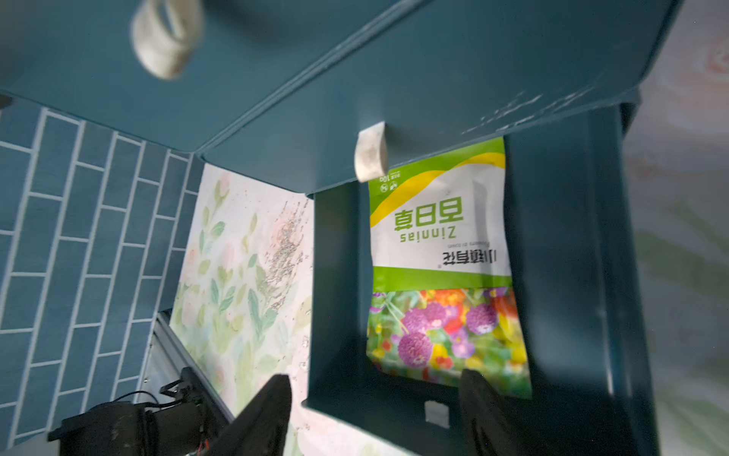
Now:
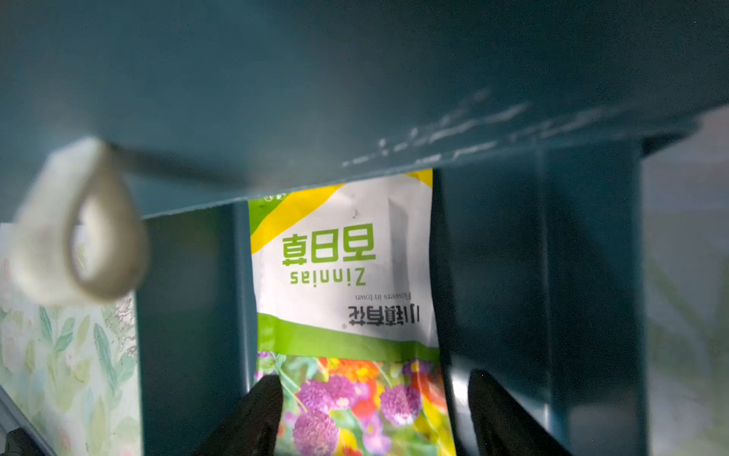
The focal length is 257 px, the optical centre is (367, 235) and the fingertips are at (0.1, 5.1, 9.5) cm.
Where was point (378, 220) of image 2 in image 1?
[465, 194]
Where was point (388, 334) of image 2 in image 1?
[472, 269]
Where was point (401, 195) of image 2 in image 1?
[482, 176]
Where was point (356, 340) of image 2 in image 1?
[448, 275]
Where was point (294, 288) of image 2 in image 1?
[403, 244]
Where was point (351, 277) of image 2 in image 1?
[445, 233]
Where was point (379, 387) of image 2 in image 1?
[465, 308]
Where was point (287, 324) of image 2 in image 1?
[396, 269]
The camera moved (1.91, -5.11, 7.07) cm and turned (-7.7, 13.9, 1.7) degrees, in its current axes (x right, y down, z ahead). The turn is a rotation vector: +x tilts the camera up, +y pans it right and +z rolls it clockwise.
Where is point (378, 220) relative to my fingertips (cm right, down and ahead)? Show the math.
Match in image 1: (465, 194)
Lens distortion: small
Without the rotation = (465, 194) rotated by (7.7, -13.9, -1.7) degrees = (399, 159)
Parallax in y = 159 - 220 = -61 px
Pixels from centre = 159 - 235 = -76 px
Depth = (focal length · move down - pixels from centre · move ahead) / parallax = (257 · (-5.11) - (-76) · 7.07) / (-61) = (-1313.27 - (-537.32)) / (-61) = -775.95 / (-61) = 12.7 cm
Right of the camera = (x - centre x) · depth / focal length = (378 - 367) · 12.7 / 257 = 0.5 cm
Down from the camera = (y - centre y) · depth / focal length = (220 - 235) · 12.7 / 257 = -0.7 cm
Offset = (right, down, depth) - fingertips = (0.5, -0.7, 12.7) - (0.1, 5.1, 9.5) = (0.4, -5.8, 3.2) cm
If I closed now, would that point be between the fingertips? no
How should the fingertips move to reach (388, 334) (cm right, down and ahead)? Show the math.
Match in image 1: (472, 269)
Lens distortion: small
Without the rotation = (472, 269) rotated by (7.7, -13.9, -1.7) degrees = (404, 231)
Parallax in y = 231 - 334 = -103 px
Pixels from centre = 231 - 235 = -4 px
Depth = (focal length · move down - pixels from centre · move ahead) / parallax = (257 · (-5.11) - (-4) · 7.07) / (-103) = (-1313.27 - (-28.28)) / (-103) = -1284.99 / (-103) = 12.5 cm
Right of the camera ≈ 1.0 cm
Down from the camera ≈ 4.4 cm
Offset = (right, down, depth) - fingertips = (1.0, 4.4, 12.5) - (0.1, 5.1, 9.5) = (0.9, -0.7, 3.0) cm
If I closed now, would that point be between the fingertips? no
